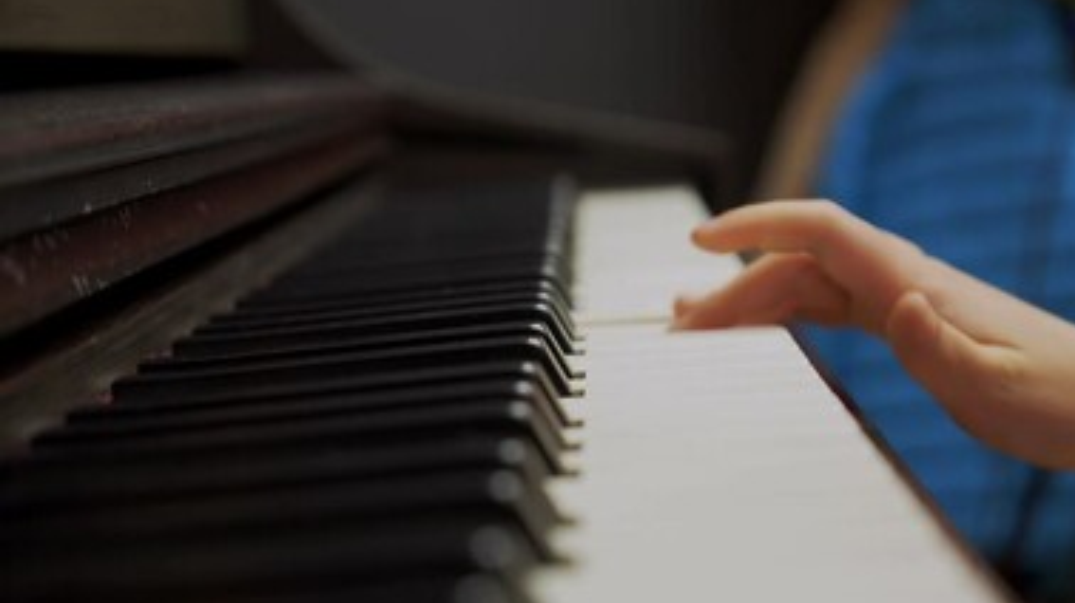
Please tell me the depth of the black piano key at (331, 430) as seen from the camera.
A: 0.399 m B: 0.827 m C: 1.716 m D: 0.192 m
A
